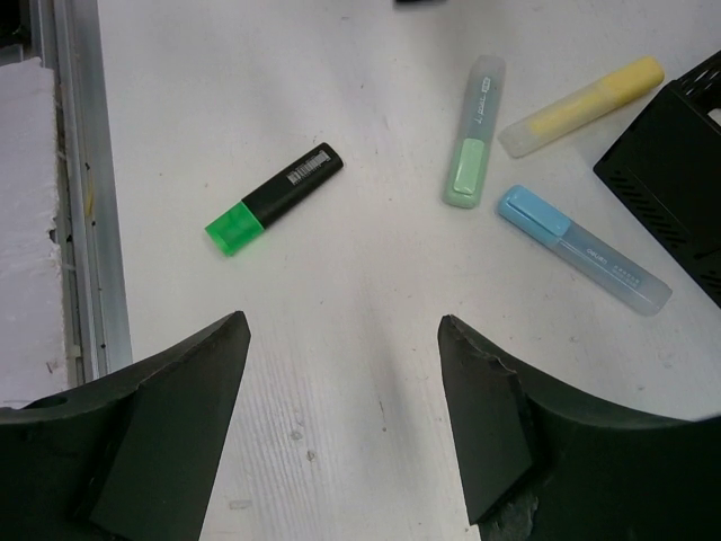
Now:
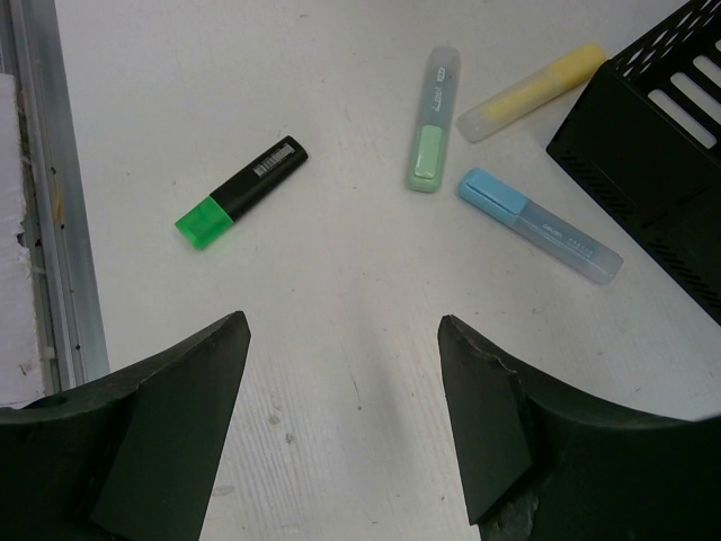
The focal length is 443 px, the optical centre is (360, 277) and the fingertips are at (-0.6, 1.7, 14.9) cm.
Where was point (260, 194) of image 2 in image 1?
[292, 202]
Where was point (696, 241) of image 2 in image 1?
out of view
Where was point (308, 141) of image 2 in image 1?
[344, 149]
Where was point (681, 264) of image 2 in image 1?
out of view
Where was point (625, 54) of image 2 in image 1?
[691, 75]
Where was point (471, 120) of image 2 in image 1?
[515, 134]
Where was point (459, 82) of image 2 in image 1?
[503, 94]
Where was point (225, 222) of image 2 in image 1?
[256, 229]
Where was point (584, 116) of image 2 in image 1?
[638, 136]
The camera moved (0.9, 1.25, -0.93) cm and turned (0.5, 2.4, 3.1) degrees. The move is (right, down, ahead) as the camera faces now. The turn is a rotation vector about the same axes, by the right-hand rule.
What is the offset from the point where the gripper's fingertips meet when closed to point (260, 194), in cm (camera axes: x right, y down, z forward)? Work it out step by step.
Match in image 1: (292, 202)
Lens distortion: small
With the camera's turn undone = (292, 202) rotated by (-0.5, -2.4, -3.1) degrees = (269, 210)
Shift in y = 210 − 194 = 16 px
Pixels from centre = 210 − 277 = -67 px
Depth = (focal length × move down − pixels from centre × move ahead) / shift = (443 × 1.25 − (-67) × (-0.93)) / 16 = (553.75 − 62.31) / 16 = 491.44 / 16 = 30.7 cm
Right of the camera = (x − centre x) × depth / focal length = (260 − 360) × 30.7 / 443 = -6.9 cm
Down from the camera = (y − centre y) × depth / focal length = (194 − 277) × 30.7 / 443 = -5.8 cm
Offset = (right, down, depth) − fingertips = (-6.9, -5.8, 30.7) − (-0.6, 1.7, 14.9) = (-6.3, -7.5, 15.8) cm
Between the fingers? no
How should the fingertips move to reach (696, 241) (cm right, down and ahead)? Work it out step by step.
Match in image 1: out of view, so can't triangulate
Estimated depth ≈ 25.8 cm
Right of the camera ≈ 19.9 cm
Down from the camera ≈ -2.1 cm
Offset = (right, down, depth) − fingertips = (19.9, -2.1, 25.8) − (-0.6, 1.7, 14.9) = (20.5, -3.8, 10.9) cm
Between the fingers? no
